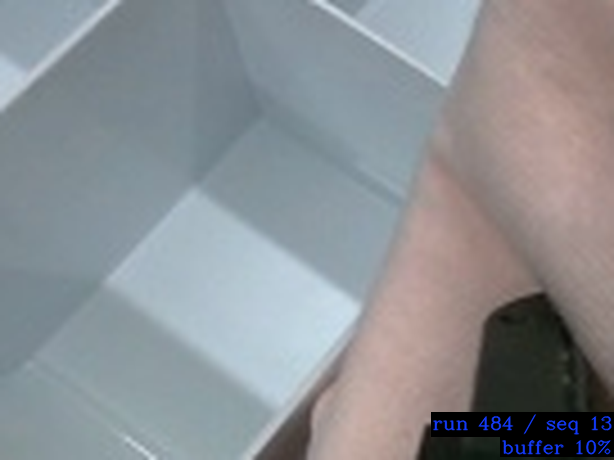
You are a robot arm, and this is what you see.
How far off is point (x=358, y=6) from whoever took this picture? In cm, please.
22.4 centimetres.

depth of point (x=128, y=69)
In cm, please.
17.3 centimetres.

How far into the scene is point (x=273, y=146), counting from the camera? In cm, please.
21.2 centimetres.

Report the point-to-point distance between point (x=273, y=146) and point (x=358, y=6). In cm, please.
3.8 centimetres.

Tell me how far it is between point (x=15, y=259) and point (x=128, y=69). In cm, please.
3.7 centimetres.

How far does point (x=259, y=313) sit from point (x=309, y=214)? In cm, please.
2.3 centimetres.

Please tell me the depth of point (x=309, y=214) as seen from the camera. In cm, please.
20.4 centimetres.

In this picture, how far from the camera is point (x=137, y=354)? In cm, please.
19.7 centimetres.

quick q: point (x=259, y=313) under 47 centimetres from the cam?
Yep.

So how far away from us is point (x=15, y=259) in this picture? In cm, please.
18.0 centimetres.

